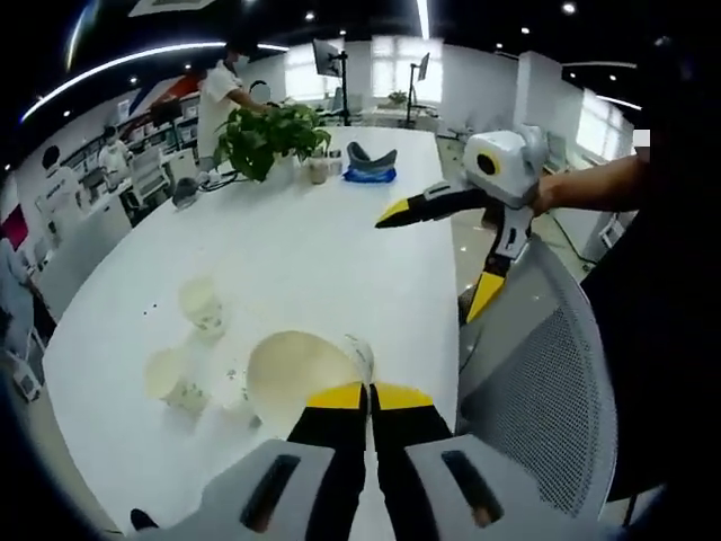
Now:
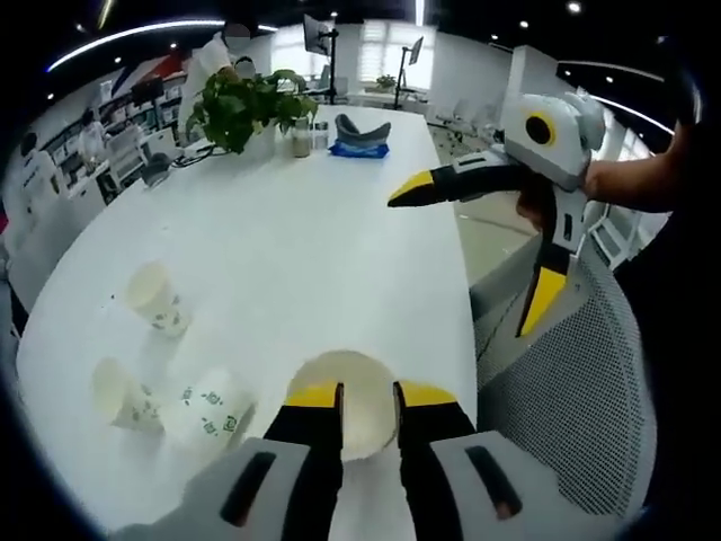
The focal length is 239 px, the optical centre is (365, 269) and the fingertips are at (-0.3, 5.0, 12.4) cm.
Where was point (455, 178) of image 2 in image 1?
[426, 204]
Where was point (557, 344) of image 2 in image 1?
[531, 344]
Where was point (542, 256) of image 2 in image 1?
[487, 263]
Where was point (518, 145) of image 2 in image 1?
[475, 175]
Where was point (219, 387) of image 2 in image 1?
[256, 376]
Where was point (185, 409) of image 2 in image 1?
[228, 394]
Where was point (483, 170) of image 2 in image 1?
[448, 196]
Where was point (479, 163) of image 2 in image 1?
[445, 191]
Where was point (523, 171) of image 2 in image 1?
[482, 194]
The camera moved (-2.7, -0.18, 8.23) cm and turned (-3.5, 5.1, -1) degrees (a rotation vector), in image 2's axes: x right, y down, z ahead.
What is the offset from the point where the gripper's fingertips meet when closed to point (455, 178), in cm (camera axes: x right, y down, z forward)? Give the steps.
Same point in image 1: (426, 204)
Lens distortion: too large to triangulate
Estimated depth ≈ 19.3 cm
Right of the camera ≈ 8.1 cm
Down from the camera ≈ -8.2 cm
From the fingertips = (right, down, depth) - fingertips = (8.1, -8.2, 19.3) - (-0.3, 5.0, 12.4) = (8.4, -13.2, 6.9) cm
Between the fingers? no
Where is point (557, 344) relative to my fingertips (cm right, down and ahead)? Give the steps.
Same point in image 1: (531, 344)
Lens distortion: too large to triangulate
Estimated depth ≈ 19.4 cm
Right of the camera ≈ 21.5 cm
Down from the camera ≈ 8.4 cm
From the fingertips = (right, down, depth) - fingertips = (21.5, 8.4, 19.4) - (-0.3, 5.0, 12.4) = (21.8, 3.4, 7.0) cm
Between the fingers? no
